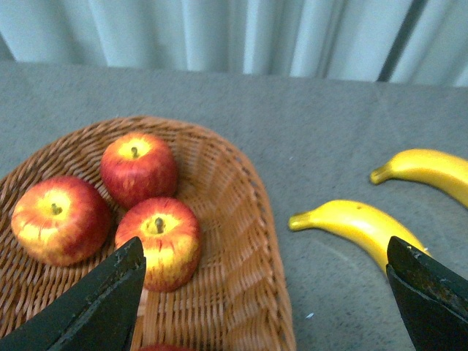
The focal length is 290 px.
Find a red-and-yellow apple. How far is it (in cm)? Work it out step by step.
Location: (139, 166)
Edges: (102, 178), (173, 157)
Apparent span = sqrt((173 - 102)**2 + (178 - 157)**2) = 74 px
Physical span ~ 6.4 cm
Distance from the camera = focal length * physical span / apparent span = 290 * 6.4 / 74 = 25.1 cm
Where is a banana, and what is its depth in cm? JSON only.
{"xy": [361, 223], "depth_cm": 28.0}
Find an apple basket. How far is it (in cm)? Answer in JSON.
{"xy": [232, 306], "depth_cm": 23.7}
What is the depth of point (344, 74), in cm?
52.4
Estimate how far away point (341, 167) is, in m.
0.372
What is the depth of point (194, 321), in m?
0.236
